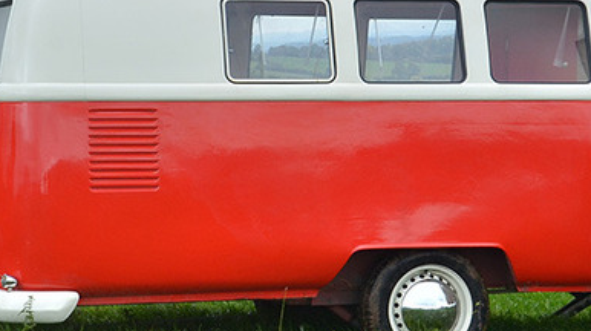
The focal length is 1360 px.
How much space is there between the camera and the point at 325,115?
8.54 m

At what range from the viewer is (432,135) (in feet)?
28.7

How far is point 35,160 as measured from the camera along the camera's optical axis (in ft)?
26.2

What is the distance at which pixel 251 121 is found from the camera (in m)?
8.40

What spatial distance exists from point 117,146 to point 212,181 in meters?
0.62

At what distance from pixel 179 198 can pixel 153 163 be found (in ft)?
0.88

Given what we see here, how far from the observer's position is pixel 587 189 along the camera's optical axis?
9.03 m

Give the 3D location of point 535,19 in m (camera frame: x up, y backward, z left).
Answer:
(0.98, -9.14, -1.61)

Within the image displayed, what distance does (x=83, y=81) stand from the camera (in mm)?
8097

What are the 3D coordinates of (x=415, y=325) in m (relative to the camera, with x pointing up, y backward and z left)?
(-1.03, -8.88, -0.78)

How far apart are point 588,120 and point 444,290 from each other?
1.48 metres

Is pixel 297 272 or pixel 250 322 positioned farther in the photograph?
pixel 250 322

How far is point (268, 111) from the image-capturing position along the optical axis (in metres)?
8.43

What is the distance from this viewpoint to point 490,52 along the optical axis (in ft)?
29.3

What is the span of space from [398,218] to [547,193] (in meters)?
1.03

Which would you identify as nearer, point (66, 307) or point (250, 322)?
point (66, 307)

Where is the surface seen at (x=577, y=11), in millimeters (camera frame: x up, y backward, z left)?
(1040, -9207, -1909)

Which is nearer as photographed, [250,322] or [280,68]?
[280,68]

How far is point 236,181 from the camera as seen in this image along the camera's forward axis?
8357 millimetres

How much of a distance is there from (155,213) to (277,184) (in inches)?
31.0

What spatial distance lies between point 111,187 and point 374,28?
2020 millimetres
